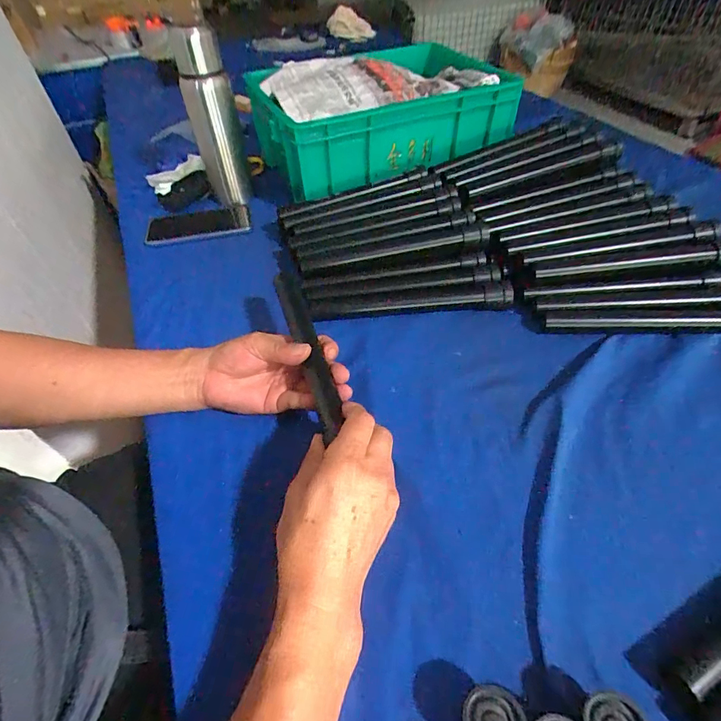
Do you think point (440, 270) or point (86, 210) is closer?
point (440, 270)

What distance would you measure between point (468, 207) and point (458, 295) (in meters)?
0.150

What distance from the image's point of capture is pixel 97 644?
1.118 feet

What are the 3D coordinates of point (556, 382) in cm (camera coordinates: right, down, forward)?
(20.4, 2.3, 43.1)

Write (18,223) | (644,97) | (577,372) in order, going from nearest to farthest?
(577,372) < (18,223) < (644,97)

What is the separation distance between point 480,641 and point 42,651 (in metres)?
0.312

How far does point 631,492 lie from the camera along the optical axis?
36.2 centimetres

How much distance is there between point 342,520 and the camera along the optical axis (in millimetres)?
262

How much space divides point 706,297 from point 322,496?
51.0 centimetres

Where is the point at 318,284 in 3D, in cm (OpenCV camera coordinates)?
(-5.3, -9.6, 52.6)

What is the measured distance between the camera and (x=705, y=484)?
365 mm

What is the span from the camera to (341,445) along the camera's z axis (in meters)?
0.285

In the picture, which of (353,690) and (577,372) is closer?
(353,690)

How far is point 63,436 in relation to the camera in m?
0.835

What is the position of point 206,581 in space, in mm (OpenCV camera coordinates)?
(-124, 178, 334)

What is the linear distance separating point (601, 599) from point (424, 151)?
0.643m

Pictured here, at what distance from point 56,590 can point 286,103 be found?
63.5 centimetres

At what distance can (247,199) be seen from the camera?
68.2 cm

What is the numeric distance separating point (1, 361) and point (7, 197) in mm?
705

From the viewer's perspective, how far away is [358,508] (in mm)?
269

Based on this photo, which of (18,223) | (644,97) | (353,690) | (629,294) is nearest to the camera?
(353,690)

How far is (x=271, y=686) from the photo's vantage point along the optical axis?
22.2cm

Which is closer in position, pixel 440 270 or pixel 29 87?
pixel 440 270
